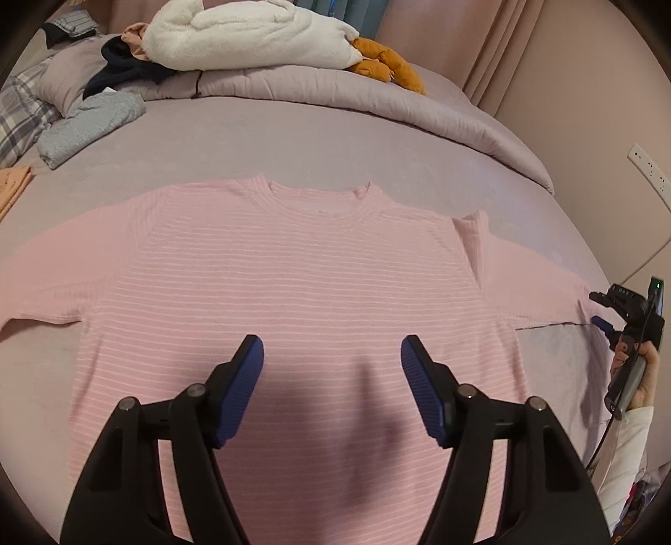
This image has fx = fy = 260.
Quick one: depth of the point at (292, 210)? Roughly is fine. 223mm
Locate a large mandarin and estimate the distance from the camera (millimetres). large mandarin not visible
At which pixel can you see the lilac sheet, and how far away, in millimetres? (293, 138), 318mm
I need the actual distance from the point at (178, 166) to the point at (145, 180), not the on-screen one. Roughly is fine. 43mm
